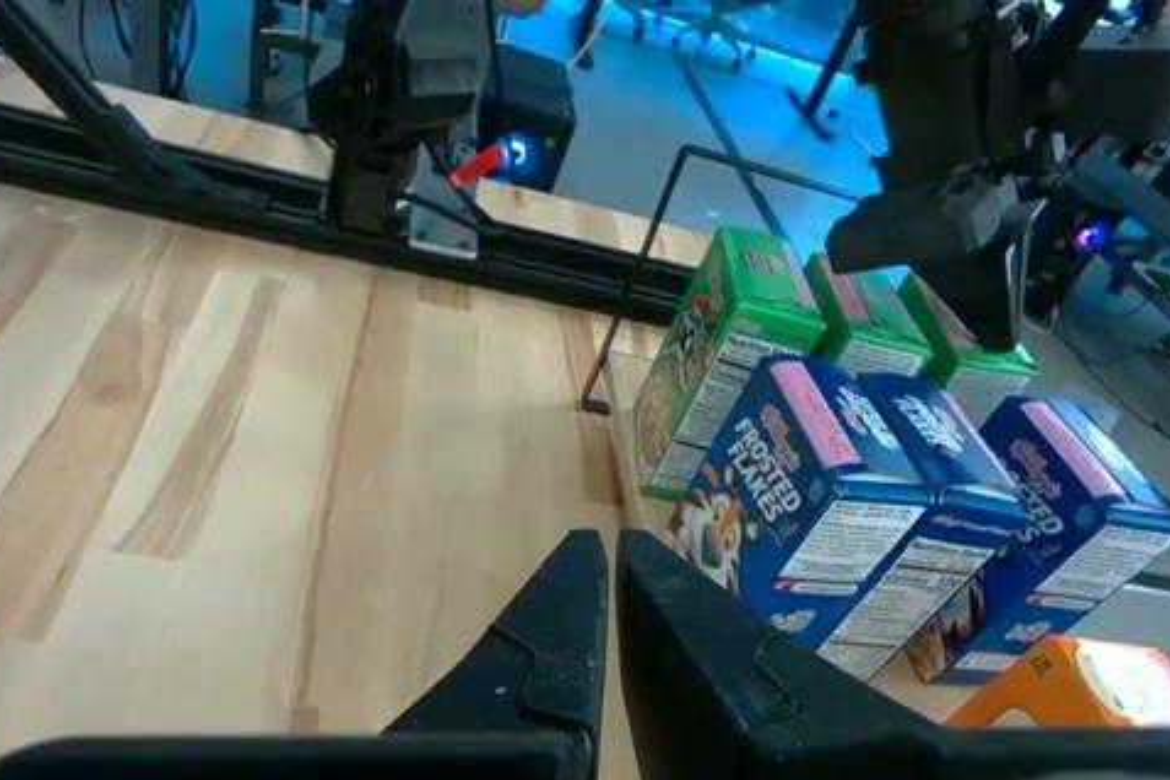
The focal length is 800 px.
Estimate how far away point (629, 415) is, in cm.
46.1
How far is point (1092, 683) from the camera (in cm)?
22.3
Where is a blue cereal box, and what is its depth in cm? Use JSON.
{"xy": [808, 499], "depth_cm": 27.1}
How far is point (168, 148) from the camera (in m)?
0.577
